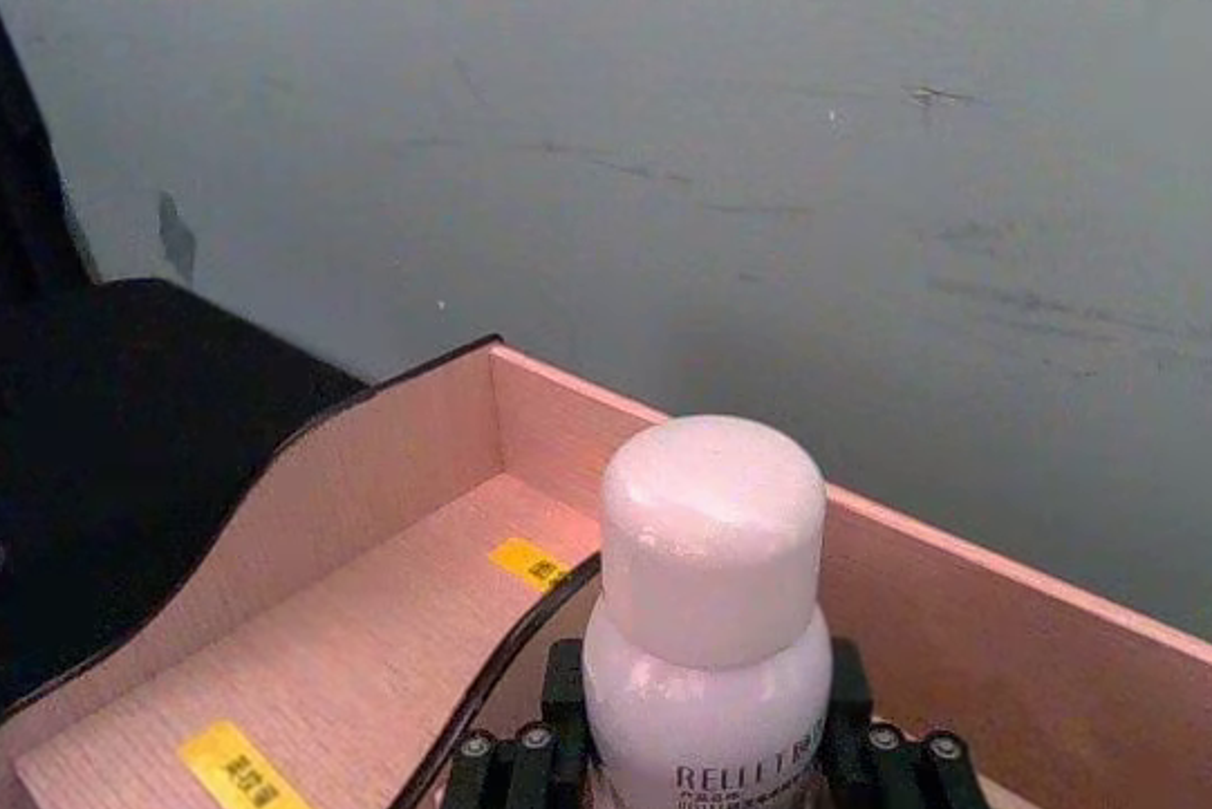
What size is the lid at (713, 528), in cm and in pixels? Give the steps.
True span ≈ 3.7 cm
Edges: (713, 417), (713, 666)
Span in pixels = 666 − 417 = 249 px
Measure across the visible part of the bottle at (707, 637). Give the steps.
True span ≈ 3.8 cm
Edges: (585, 643), (824, 633)
Span in pixels = √((824 − 585)² + (643 − 633)²) = 239 px
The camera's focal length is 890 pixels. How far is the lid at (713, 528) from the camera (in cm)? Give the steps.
Depth = focal length × true span / span in pixels = 890 × 3.7 / 249 = 13.2 cm
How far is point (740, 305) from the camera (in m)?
0.35
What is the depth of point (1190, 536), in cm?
27.6
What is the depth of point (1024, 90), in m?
0.25
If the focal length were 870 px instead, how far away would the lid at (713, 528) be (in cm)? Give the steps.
Depth = focal length × true span / span in pixels = 870 × 3.7 / 249 = 12.9 cm
